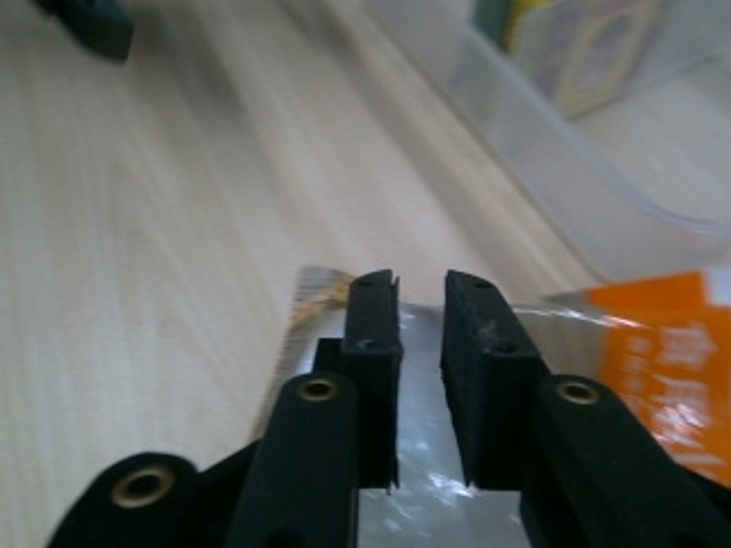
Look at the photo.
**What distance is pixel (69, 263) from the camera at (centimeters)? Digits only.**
19.5

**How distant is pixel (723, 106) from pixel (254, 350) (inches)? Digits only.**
8.7

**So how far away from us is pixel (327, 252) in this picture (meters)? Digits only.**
0.190

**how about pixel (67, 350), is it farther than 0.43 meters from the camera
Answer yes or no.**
no

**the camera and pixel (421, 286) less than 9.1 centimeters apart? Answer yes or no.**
no

